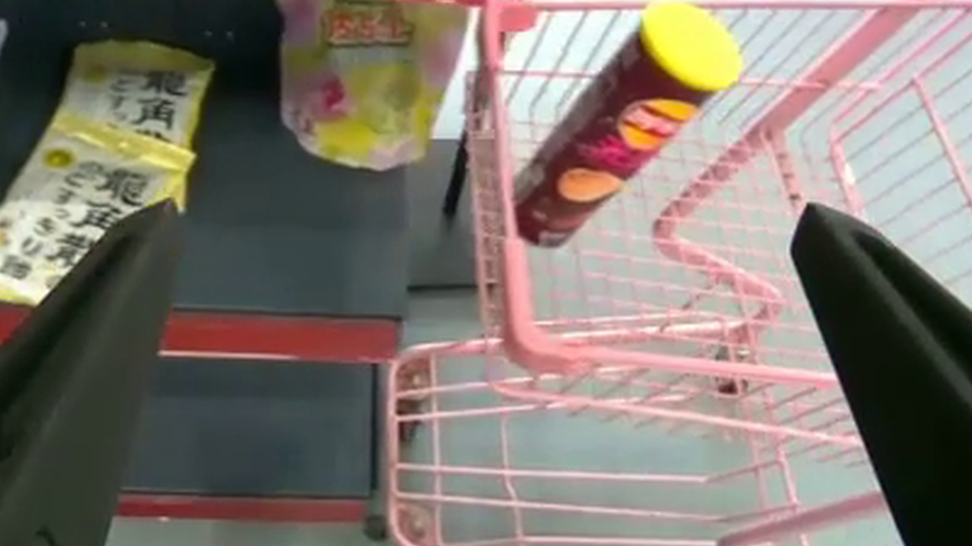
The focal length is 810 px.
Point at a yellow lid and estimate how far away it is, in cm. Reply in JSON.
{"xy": [688, 45], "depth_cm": 49.1}
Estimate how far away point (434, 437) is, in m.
1.105
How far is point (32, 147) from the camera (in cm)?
73.3
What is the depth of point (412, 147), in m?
0.769
